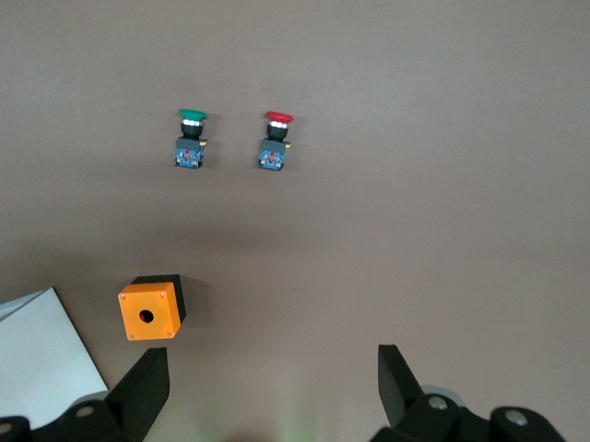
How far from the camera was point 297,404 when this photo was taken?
25.26 inches

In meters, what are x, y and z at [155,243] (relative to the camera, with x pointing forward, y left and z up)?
(0.561, 0.224, -0.033)

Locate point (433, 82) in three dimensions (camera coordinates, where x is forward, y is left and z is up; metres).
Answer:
(0.495, -0.190, 0.196)

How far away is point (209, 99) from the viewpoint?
0.503 m

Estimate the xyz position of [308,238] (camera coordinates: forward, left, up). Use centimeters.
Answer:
(55.7, -1.7, -2.6)

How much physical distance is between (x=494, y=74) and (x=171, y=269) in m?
0.559

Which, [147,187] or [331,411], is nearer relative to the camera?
[147,187]

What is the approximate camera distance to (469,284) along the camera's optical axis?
1.887 ft

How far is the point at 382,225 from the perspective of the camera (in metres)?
0.550

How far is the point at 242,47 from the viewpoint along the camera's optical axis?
48.5 cm

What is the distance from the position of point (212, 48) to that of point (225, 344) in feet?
1.526

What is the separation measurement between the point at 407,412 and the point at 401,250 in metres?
0.475

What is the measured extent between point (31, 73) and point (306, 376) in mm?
631

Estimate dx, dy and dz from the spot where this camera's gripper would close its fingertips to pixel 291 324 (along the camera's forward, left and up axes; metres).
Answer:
(0.434, -0.002, -0.112)

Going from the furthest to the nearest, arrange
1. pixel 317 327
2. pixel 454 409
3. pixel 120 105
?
1. pixel 317 327
2. pixel 120 105
3. pixel 454 409

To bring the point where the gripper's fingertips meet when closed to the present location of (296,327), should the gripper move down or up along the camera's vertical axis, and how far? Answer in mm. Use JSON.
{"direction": "down", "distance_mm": 117}

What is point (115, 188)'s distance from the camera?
0.538 metres

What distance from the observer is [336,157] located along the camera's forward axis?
0.523m

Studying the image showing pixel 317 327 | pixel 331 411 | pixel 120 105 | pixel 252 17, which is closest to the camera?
pixel 252 17

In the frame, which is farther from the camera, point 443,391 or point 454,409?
point 443,391

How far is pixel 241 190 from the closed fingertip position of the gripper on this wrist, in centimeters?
39.6

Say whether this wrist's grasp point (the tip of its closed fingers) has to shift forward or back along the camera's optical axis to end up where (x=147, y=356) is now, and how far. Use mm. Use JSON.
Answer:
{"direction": "back", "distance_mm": 23}

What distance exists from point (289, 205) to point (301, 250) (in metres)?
0.074

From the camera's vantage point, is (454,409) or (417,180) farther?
(417,180)

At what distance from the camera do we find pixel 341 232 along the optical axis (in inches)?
21.80

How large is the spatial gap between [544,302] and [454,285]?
0.156 metres

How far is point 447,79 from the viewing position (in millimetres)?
493
